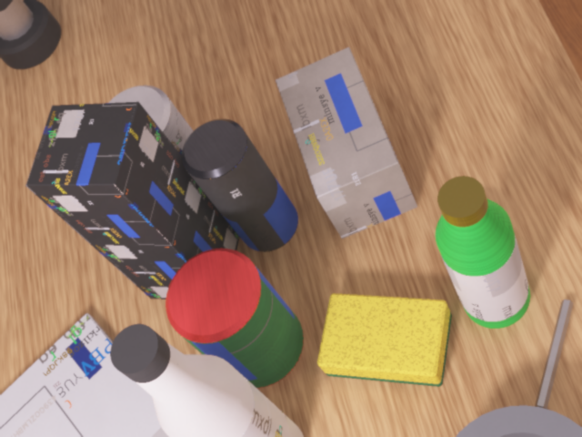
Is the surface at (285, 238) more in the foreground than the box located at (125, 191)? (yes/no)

No

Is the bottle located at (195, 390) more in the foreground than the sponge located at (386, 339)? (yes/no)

Yes

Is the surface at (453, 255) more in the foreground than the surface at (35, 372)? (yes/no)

Yes

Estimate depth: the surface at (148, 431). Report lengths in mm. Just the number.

769

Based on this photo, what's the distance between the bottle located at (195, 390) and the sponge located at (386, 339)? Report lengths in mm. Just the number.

189

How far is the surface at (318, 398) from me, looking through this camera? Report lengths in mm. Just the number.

748

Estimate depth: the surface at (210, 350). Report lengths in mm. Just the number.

695

